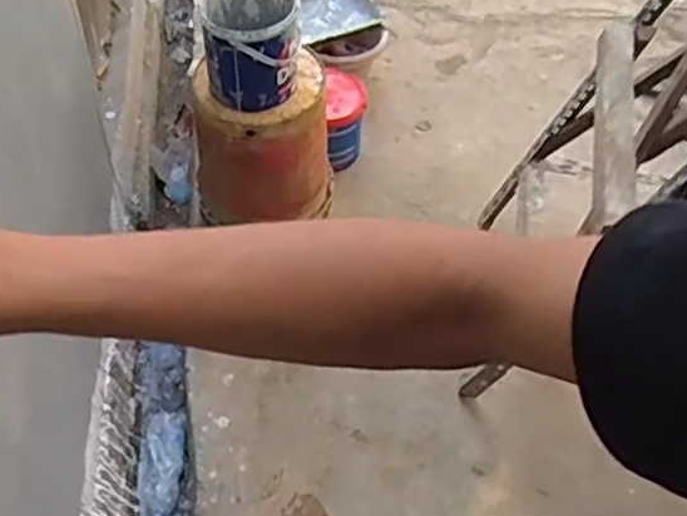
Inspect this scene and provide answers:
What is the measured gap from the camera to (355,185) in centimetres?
211.6

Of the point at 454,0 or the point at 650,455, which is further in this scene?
the point at 454,0

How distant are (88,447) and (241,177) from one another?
0.636m

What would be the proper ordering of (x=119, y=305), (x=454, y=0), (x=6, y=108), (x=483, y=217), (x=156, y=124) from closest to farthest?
1. (x=119, y=305)
2. (x=6, y=108)
3. (x=483, y=217)
4. (x=156, y=124)
5. (x=454, y=0)

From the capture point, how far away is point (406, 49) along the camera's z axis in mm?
2493

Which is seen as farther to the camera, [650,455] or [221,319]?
[221,319]

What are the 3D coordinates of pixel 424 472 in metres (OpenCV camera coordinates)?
(0.152, 0.421, 1.611)

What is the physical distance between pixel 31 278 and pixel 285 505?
1.335 m

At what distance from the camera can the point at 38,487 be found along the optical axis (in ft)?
3.689

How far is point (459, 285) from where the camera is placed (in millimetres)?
366

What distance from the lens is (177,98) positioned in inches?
97.60

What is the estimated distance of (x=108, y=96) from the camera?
2.079m

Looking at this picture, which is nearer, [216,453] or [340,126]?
[216,453]

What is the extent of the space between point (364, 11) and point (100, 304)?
2065 millimetres

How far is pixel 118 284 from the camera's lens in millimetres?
339

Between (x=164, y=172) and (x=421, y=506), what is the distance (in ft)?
3.659

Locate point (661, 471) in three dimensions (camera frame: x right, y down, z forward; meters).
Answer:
(0.113, 0.077, 0.310)

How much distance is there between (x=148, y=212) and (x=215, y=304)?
172.7 cm

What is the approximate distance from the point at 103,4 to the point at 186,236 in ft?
6.863

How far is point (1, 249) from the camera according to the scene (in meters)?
0.327

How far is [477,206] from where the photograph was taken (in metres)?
2.081

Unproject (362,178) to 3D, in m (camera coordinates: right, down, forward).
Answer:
(0.049, -0.216, 2.145)

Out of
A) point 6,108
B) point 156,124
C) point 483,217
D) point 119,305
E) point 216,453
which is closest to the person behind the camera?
point 119,305
